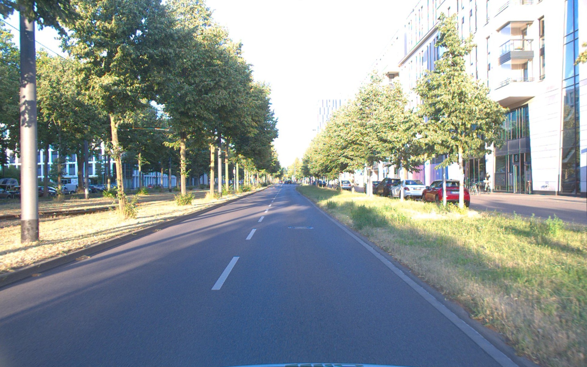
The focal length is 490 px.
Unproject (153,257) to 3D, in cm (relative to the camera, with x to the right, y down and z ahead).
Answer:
(-294, 150, 1004)

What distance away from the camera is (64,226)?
16.4 meters

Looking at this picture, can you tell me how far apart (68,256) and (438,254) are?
271 inches

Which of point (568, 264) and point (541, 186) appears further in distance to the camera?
point (541, 186)

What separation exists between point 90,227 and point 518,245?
12.4 metres

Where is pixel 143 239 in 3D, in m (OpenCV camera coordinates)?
(-4.17, 1.51, 13.26)

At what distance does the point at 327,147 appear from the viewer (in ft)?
183

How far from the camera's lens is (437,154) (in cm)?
1894

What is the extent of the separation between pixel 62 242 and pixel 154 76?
864 cm

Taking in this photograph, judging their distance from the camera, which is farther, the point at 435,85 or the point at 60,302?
the point at 435,85

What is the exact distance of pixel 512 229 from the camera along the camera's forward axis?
1208cm

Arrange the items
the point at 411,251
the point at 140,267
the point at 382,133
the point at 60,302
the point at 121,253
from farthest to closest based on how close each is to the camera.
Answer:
the point at 382,133
the point at 121,253
the point at 411,251
the point at 140,267
the point at 60,302

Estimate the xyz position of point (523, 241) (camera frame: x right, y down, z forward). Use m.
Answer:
(4.83, 1.24, 10.57)

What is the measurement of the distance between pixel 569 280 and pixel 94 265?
25.1ft

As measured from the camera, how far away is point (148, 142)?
192 feet

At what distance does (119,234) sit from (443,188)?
1872 centimetres

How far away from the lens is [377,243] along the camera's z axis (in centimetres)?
1175

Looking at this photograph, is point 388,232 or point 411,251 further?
point 388,232

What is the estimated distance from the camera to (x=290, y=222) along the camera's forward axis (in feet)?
61.7

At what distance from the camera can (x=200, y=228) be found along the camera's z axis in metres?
16.3

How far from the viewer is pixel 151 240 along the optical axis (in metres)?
12.9

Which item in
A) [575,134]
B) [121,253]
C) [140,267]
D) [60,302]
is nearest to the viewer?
[60,302]

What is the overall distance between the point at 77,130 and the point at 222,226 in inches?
1015
